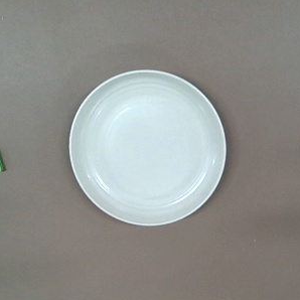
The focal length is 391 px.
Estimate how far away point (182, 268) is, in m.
0.57
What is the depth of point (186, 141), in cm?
51.0
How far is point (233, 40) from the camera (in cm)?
47.6
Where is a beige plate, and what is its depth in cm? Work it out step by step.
Location: (147, 146)
Endpoints: (68, 147), (227, 147)
Span in pixels = 227 - 68 = 159 px
Actual span ≈ 20.1 cm
Distance = focal length · actual span / span in pixels = 391 · 20.1 / 159 = 49.4 cm
